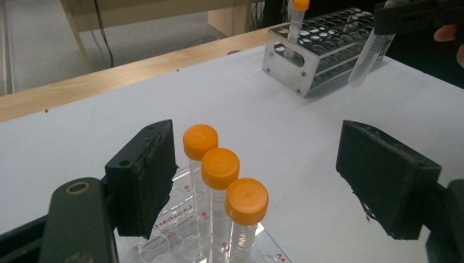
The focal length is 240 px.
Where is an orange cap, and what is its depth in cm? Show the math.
Position in the image: (246, 196)
Edge pixels: (246, 178), (246, 225)
Size in the image = 225 - 178 = 47 px
Actual size ≈ 2.2 cm
Depth = focal length · actual size / size in the image = 240 · 2.2 / 47 = 11.2 cm
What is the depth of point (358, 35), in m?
0.380
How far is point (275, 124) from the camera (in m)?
0.327
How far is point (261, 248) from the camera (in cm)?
14.6
